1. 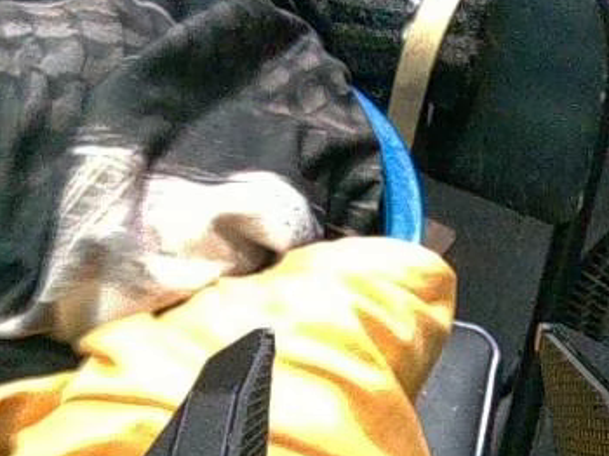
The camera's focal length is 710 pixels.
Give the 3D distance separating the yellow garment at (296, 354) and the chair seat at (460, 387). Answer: 433 mm
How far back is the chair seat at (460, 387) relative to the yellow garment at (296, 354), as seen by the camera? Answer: 400 mm
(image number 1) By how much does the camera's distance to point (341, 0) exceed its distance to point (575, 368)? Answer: 278 mm
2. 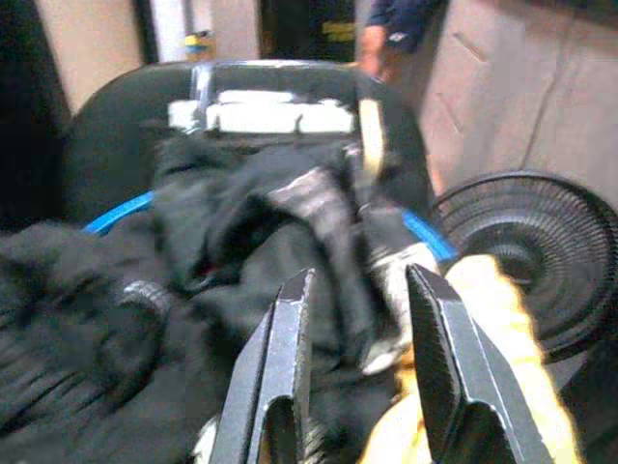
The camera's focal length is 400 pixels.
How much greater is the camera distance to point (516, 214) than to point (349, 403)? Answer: 399 mm
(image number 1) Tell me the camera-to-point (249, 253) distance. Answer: 233 mm
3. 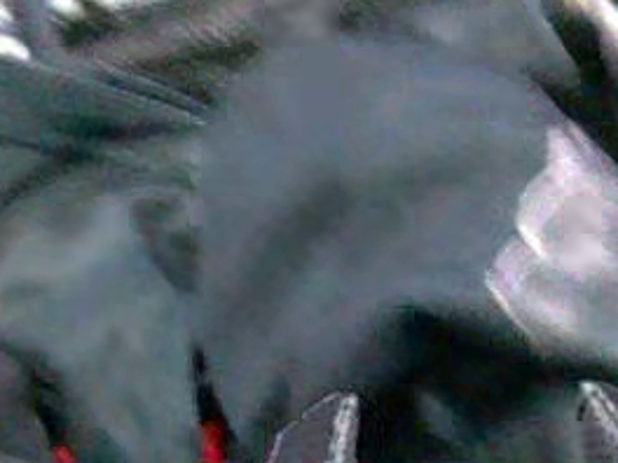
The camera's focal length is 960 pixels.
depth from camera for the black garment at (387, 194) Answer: 183 mm
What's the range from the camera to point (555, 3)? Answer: 220 mm
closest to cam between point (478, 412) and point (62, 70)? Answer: point (478, 412)
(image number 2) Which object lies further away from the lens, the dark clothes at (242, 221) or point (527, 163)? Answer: point (527, 163)
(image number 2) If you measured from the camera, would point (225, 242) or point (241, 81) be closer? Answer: point (225, 242)
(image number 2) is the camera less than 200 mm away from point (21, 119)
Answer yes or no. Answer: no
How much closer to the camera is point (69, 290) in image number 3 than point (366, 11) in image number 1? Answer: 121 mm
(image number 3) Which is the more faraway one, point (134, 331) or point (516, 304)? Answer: point (134, 331)
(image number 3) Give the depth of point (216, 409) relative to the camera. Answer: 237 mm
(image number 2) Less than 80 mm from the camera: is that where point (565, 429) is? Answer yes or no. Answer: no
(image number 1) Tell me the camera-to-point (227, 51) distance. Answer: 264 mm
